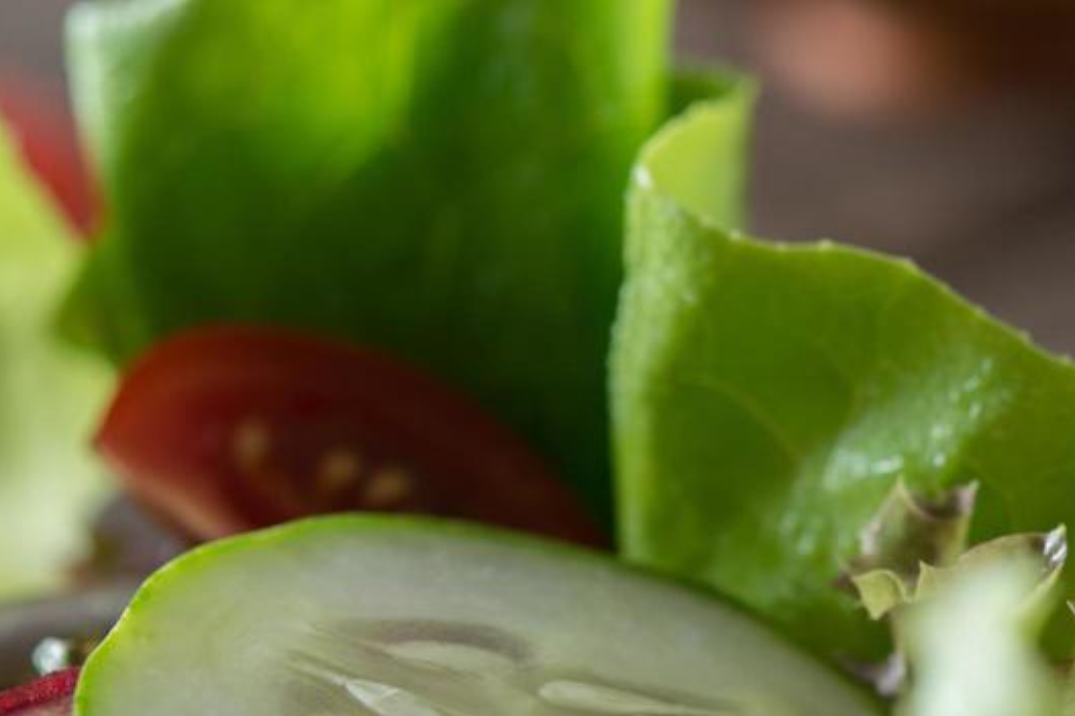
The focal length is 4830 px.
> What's the z-distance of the red tomato slice seen at (319, 441) from the camera?
298 mm.
> Find the distance between the spot at (582, 684) and the camera.
263 mm.
> Estimate the camera's range to the spot at (519, 606).
266 mm.
> From this vantage point, how far off is the spot at (313, 411)?
300 mm.
> Measure the straight-line distance from the spot at (313, 411) to the red tomato slice seen at (319, 441).
2 mm.
> depth from camera for the spot at (663, 492)
284 mm.
> If you stretched a string from the spot at (582, 684) straight to the spot at (519, 606), how long would it be?
6 mm.
